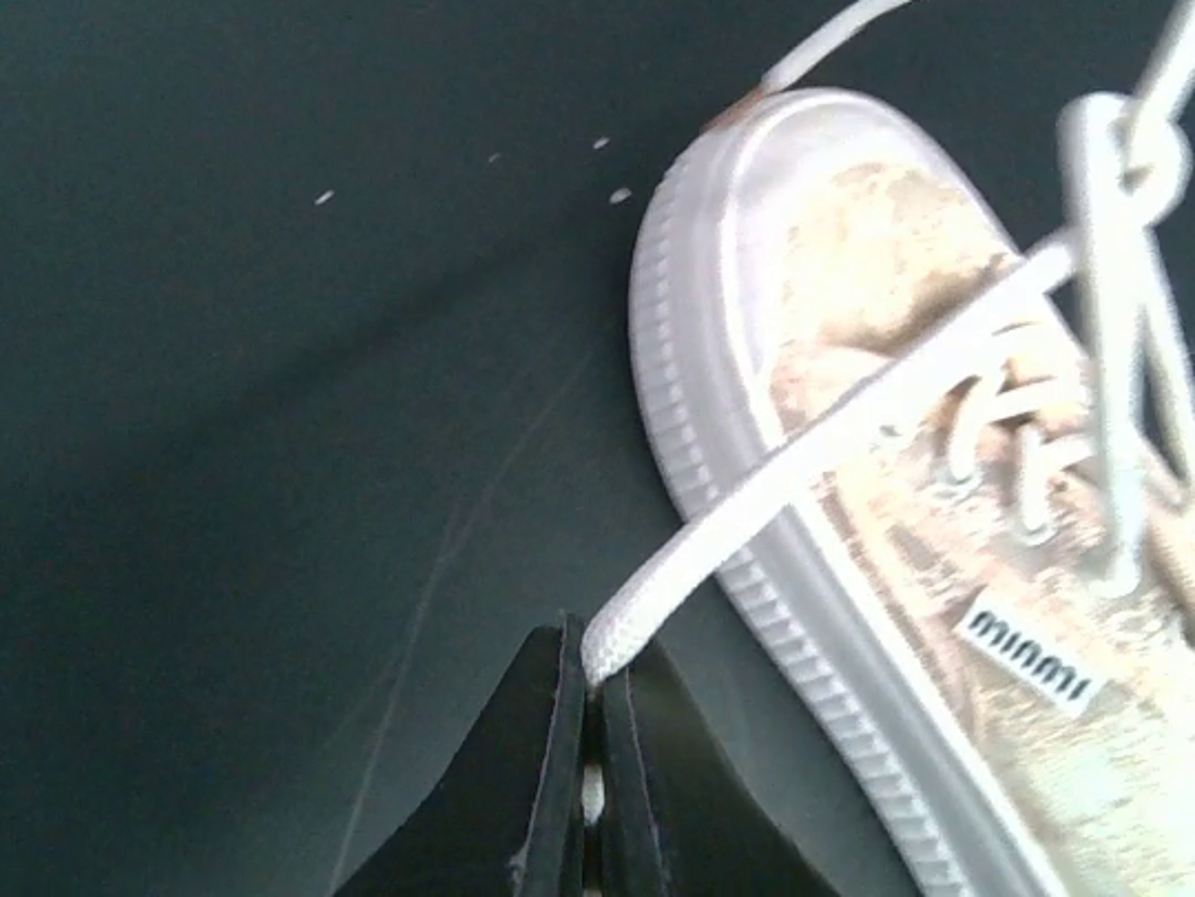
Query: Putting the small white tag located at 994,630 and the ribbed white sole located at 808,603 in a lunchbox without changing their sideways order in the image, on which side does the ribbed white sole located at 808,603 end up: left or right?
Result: left
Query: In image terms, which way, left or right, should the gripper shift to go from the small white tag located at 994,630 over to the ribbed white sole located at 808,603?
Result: left
